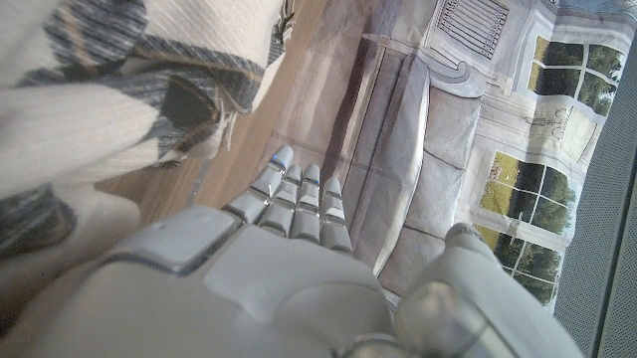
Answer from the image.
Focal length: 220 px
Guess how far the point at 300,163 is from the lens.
558 mm.
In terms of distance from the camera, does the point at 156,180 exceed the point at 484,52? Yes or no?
No.
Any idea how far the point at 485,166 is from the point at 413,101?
259 mm.
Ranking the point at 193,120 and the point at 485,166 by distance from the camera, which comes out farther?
The point at 485,166.
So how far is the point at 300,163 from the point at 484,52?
585 mm.
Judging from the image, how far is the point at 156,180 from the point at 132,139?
135 mm.
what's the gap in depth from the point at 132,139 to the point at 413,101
466 mm.
